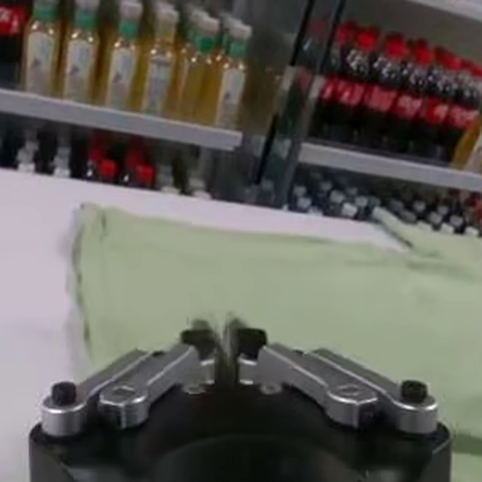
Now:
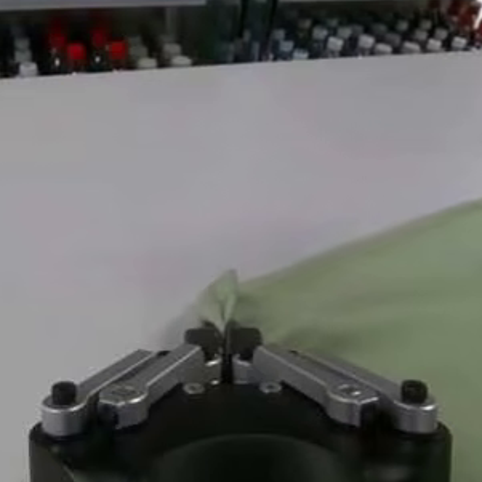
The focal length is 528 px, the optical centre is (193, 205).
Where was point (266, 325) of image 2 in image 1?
hidden
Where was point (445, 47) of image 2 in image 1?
[457, 233]
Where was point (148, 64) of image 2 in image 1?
[170, 191]
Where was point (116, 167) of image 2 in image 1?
[82, 260]
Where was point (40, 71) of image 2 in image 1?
[72, 176]
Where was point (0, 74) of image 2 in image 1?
[36, 171]
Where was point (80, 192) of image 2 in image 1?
[43, 273]
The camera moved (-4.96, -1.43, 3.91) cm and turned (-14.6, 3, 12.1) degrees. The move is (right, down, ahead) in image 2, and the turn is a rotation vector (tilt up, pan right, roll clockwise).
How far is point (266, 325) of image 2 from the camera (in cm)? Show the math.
Same point in image 1: hidden, so can't triangulate
Depth: about 25.9 cm
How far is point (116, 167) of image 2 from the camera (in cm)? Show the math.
Same point in image 1: (82, 260)
Lens distortion: small
Without the rotation = (82, 260) rotated by (14.6, -3, -12.1) degrees = (53, 151)
Shift in x = 53 - 116 = -63 px
Pixels from centre = 53 - 193 = -140 px
Depth = (focal length * move right - pixels from centre * move ahead) / shift = (528 * (-4.96) - (-140) * 3.91) / (-63) = (-2618.88 - (-547.4)) / (-63) = -2071.48 / (-63) = 32.9 cm
